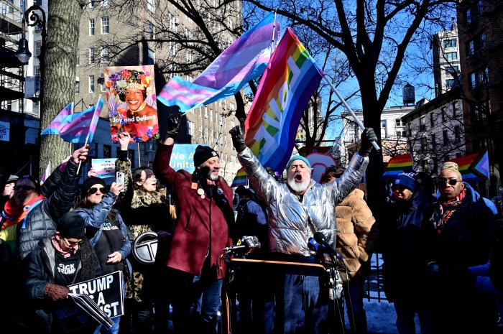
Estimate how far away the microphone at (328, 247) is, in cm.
343.7
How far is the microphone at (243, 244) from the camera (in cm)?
398.6
